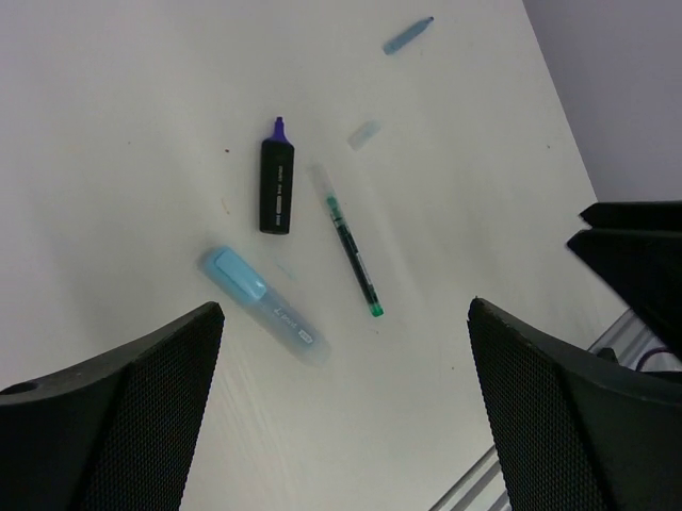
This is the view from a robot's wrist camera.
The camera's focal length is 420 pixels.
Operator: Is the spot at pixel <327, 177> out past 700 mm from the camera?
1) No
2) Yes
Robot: 1
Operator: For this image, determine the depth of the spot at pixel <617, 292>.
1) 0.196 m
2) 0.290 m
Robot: 1
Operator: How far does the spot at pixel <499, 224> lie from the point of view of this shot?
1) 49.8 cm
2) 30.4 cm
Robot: 1
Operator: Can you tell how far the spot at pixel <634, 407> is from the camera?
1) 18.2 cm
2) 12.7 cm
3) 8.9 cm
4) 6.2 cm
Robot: 4
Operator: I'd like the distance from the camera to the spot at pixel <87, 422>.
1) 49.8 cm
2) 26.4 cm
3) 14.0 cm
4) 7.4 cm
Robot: 4
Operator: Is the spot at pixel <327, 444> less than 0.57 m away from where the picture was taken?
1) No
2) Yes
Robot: 2
